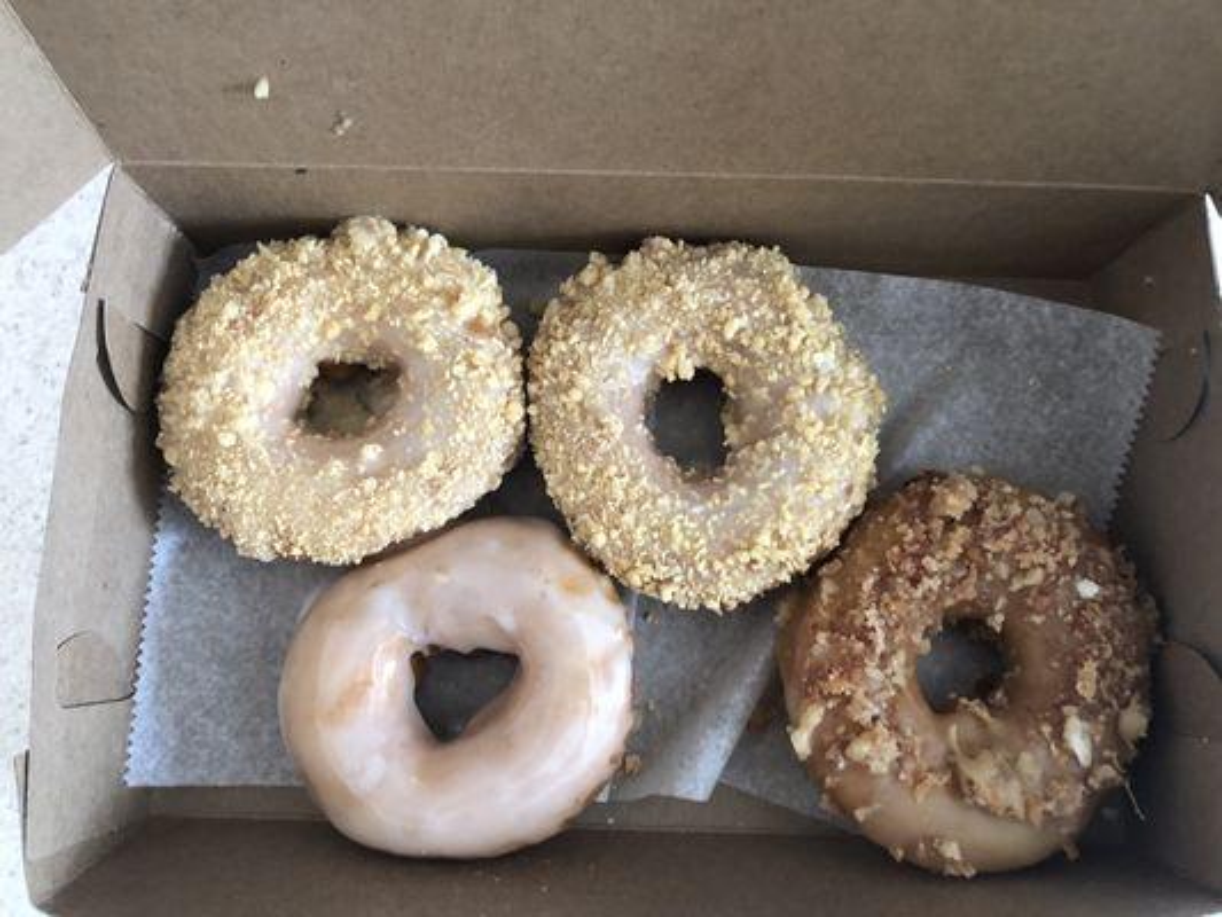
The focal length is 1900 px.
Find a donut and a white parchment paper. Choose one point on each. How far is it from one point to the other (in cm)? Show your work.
Donut: at (998, 737), depth ≈ 44.1 cm
White parchment paper: at (684, 663), depth ≈ 46.5 cm
Gap in the image plane ≈ 7.4 cm
Depth gap = 46.5 - 44.1 = 2.4 cm
Straight-line distance = √(gap in the image plane² + depth gap²) = √(7.4² + 2.4²) = 7.8 cm
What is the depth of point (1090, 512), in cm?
46.3
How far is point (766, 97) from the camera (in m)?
0.408
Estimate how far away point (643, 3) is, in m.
0.390
